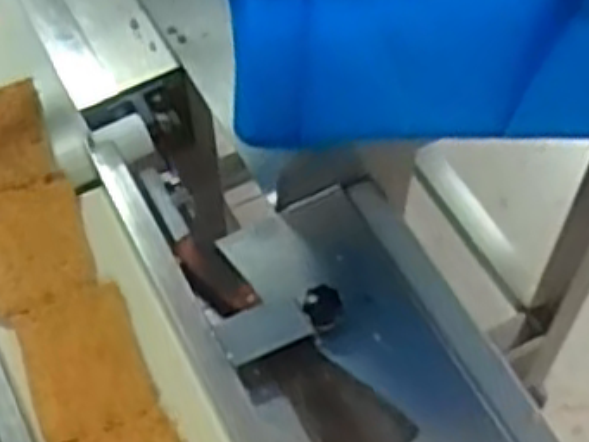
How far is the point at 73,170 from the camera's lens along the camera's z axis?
0.737m

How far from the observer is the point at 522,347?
125.0cm

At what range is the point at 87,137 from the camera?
72.5 centimetres

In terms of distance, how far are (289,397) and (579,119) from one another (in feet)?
0.729

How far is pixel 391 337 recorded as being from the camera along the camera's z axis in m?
0.651

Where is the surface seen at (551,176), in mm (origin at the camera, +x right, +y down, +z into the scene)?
(376, -65, 1648)

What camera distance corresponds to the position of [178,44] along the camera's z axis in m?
0.795

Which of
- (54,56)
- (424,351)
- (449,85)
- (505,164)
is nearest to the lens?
(449,85)

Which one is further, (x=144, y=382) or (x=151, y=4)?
(x=151, y=4)

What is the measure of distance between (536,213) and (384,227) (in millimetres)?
1020

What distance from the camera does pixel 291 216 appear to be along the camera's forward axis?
0.714 m

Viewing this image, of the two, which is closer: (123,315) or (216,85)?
(123,315)

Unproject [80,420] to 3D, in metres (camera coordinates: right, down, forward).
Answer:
(-0.122, 0.114, 0.609)

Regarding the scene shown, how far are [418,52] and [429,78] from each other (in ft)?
0.082

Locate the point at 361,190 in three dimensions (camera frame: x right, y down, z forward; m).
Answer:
(0.043, -0.020, 0.717)

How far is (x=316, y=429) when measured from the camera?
61.8 cm

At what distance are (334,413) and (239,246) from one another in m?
0.133

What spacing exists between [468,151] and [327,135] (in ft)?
3.368

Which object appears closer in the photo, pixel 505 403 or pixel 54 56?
pixel 505 403

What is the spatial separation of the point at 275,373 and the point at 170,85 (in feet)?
0.782

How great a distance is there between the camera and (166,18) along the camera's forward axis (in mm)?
791

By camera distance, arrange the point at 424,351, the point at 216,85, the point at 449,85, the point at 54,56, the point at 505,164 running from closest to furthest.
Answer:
the point at 449,85
the point at 424,351
the point at 54,56
the point at 216,85
the point at 505,164

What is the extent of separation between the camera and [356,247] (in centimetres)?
69.1
